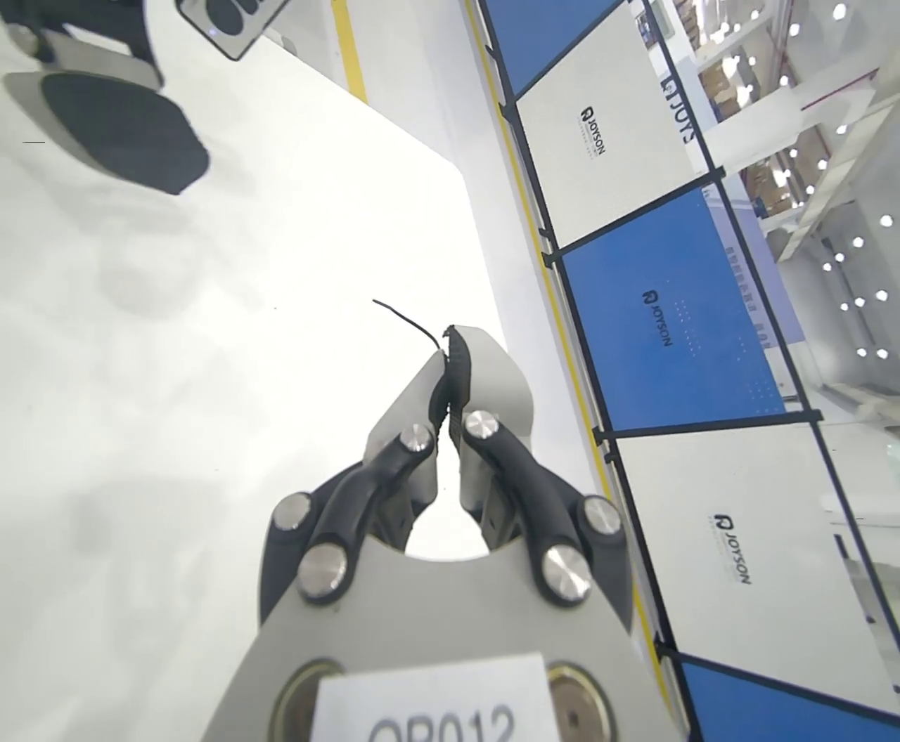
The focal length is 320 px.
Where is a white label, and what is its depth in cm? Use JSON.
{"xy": [486, 699], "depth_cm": 4.3}
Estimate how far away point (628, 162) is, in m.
1.935
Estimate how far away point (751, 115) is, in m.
2.877
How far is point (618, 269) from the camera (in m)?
1.908
